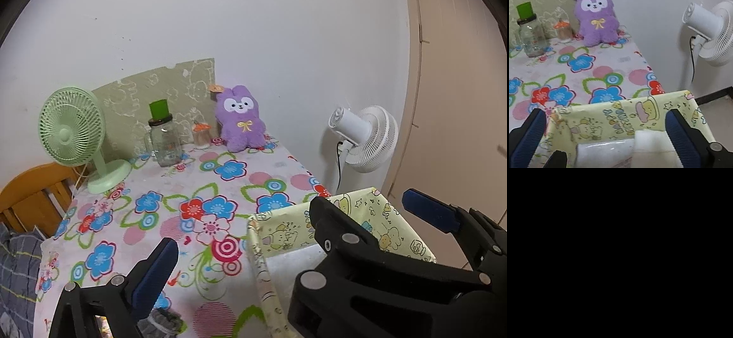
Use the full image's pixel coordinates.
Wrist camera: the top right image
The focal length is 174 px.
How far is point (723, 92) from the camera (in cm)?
110.7
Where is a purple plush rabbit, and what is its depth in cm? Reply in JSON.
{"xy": [597, 15], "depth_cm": 55.2}
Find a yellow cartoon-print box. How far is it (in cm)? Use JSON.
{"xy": [623, 119], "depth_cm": 23.5}
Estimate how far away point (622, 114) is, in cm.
23.0
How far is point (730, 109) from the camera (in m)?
1.04
